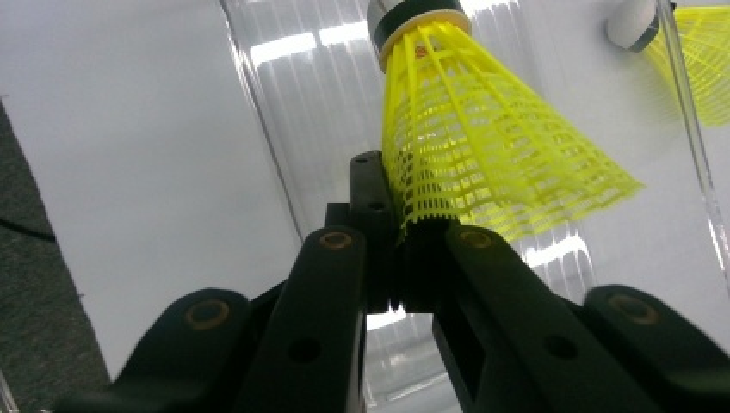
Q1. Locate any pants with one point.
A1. I don't see the pants anywhere in the frame.

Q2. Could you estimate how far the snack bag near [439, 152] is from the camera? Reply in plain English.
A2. I can't tell, because I don't see any snack bag.

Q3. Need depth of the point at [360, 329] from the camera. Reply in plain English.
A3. Roughly 0.060 m.

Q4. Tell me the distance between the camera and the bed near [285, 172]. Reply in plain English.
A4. I can't tell, because I don't see any bed.

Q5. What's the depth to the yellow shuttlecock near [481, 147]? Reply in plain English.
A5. Roughly 0.092 m from the viewpoint.

